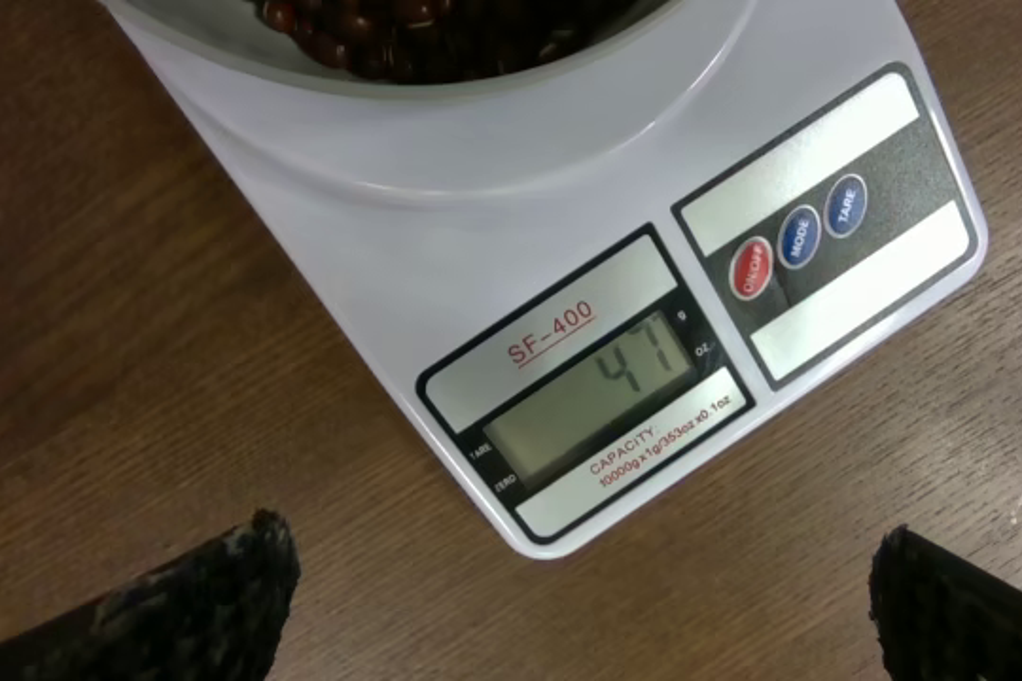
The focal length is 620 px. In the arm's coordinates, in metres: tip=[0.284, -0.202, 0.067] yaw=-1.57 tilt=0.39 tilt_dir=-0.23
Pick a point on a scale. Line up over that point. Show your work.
Scale: at (608, 239)
Going straight down, the gripper lands at: (569, 457)
Gap right in the image ≈ 0.009 m
Gap up in the image ≈ 0.054 m
Image right, in the arm's axes = (cos(yaw), sin(yaw)) = (cos(-1.57), sin(-1.57)) = (0.001, -1.000)
Image up, in the arm's axes = (-sin(yaw), cos(yaw)) = (1.000, 0.001)
Move = gap right · image right + gap up · image up = 0.009 · (0.001, -1.000) + 0.054 · (1.000, 0.001) = (0.054, -0.009) m
Goal = tip + move = (0.284, -0.202) + (0.054, -0.009) = (0.338, -0.211) m
Distance to move = √(0.054² + (-0.009)²) = 0.055 m
Lined up to begin with (within 0.02 m)? 0.055 ≥ 0.02, so no
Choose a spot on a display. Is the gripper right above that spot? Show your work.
Display: at (638, 366)
Going straight down, the gripper lands at: (569, 457)
Gap right in the image ≈ 0.017 m
Gap up in the image ≈ 0.023 m
Image right, in the arm's axes = (cos(yaw), sin(yaw)) = (cos(-1.57), sin(-1.57)) = (0.001, -1.000)
Image up, in the arm's axes = (-sin(yaw), cos(yaw)) = (1.000, 0.001)
Move = gap right · image right + gap up · image up = 0.017 · (0.001, -1.000) + 0.023 · (1.000, 0.001) = (0.023, -0.017) m
Goal = tip + move = (0.284, -0.202) + (0.023, -0.017) = (0.307, -0.219) m
Distance to move = √(0.023² + (-0.017)²) = 0.029 m
Lined up (within 0.02 m)? 0.029 ≥ 0.02, so no
